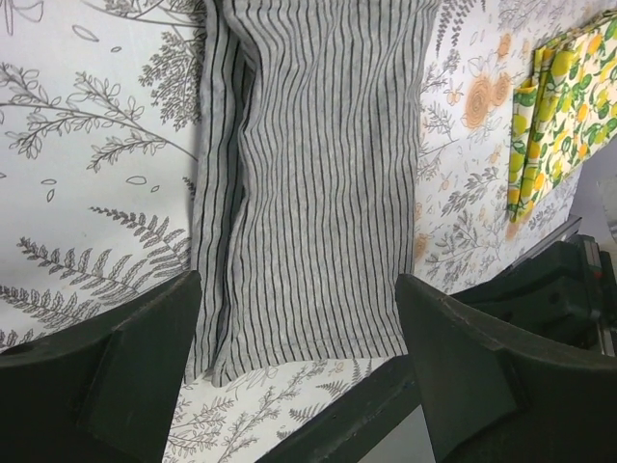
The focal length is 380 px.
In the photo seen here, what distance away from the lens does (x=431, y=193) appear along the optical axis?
1.094ft

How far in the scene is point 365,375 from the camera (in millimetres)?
363

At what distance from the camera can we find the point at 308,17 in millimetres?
186

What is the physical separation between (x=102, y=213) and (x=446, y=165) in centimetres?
28.1

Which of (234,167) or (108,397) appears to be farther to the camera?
(234,167)

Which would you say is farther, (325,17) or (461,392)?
(325,17)

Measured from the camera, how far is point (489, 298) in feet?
0.829

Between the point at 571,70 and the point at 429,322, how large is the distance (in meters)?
0.443

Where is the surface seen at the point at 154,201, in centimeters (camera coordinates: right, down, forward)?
(-6.9, -1.6, 17.8)

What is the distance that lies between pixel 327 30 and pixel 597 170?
63.7 cm

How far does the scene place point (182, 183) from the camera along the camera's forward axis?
185 mm

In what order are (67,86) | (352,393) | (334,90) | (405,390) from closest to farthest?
(67,86) < (334,90) < (352,393) < (405,390)

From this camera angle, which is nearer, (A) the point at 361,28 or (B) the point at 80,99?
(B) the point at 80,99

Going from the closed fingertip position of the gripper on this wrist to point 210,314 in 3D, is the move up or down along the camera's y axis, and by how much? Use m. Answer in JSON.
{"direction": "down", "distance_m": 0.028}

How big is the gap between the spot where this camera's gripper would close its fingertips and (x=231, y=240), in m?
0.065

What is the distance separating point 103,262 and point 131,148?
2.12 inches

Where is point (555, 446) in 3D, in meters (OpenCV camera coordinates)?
(0.041, 0.034, 0.061)

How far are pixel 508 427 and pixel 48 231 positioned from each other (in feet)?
0.556

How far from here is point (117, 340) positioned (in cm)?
8.3

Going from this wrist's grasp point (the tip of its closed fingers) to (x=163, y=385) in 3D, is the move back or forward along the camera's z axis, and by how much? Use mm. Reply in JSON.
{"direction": "back", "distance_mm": 39}

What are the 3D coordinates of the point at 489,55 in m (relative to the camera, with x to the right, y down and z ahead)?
(0.163, -0.155, 0.323)

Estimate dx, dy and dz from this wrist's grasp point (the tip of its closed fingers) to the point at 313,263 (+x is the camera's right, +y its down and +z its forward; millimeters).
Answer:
(10, 2, 109)

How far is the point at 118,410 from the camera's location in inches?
3.30

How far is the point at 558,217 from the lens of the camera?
1.995 feet

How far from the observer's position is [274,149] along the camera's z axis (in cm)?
20.1

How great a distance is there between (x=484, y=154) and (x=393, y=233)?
16.8 centimetres

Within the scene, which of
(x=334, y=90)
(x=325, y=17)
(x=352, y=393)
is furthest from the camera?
(x=352, y=393)
